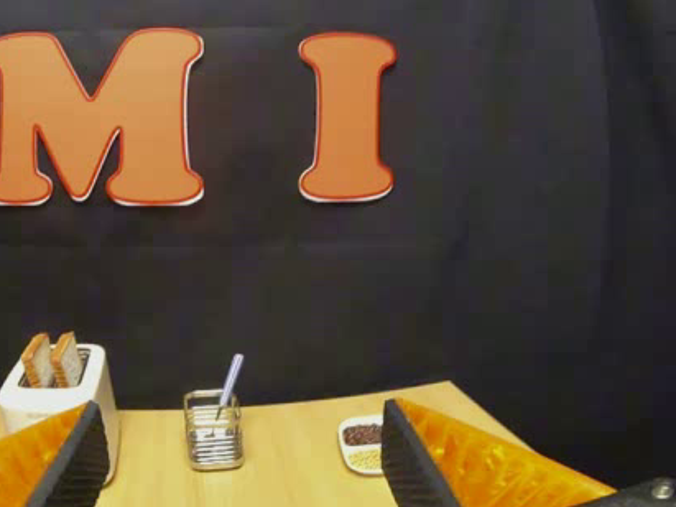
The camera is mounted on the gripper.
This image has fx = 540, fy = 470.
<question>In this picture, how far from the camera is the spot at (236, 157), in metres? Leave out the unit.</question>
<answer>0.772</answer>
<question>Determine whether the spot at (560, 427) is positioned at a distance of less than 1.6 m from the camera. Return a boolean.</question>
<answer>true</answer>
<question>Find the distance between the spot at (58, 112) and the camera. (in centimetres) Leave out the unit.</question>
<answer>69.5</answer>
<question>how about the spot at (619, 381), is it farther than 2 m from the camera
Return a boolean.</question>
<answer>false</answer>
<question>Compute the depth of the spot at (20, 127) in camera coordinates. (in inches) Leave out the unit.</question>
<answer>27.0</answer>
